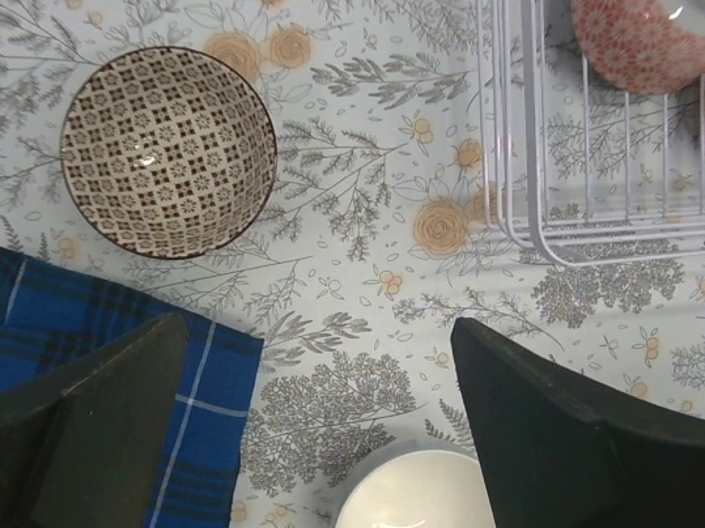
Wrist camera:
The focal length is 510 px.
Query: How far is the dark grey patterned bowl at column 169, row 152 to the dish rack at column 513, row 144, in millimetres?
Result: Around 237 mm.
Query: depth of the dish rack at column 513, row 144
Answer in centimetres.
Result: Around 37.1 cm.
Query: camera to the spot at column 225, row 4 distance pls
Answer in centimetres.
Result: Around 33.4 cm.
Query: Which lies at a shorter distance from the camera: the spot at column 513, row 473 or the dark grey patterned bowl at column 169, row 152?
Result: The spot at column 513, row 473.
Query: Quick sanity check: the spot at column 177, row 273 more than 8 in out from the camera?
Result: Yes.
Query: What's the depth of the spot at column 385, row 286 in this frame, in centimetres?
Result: Around 36.2 cm.
